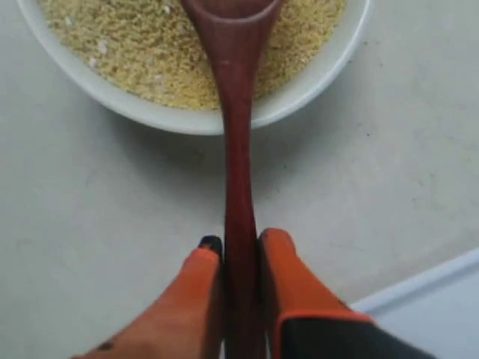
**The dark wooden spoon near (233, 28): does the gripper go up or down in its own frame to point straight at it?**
Move the gripper up.

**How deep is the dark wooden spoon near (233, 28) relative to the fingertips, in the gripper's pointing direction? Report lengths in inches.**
0.7 in from the fingertips.

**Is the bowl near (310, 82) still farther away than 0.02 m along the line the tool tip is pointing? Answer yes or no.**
Yes.

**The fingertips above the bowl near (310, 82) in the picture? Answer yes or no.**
No.

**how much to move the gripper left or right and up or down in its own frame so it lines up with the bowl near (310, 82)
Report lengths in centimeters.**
Move the gripper 2.6 cm to the right and 5.4 cm up.

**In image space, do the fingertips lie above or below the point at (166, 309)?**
In the image, the fingertips are above the point at (166, 309).

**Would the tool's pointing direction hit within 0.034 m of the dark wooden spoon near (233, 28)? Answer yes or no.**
No.

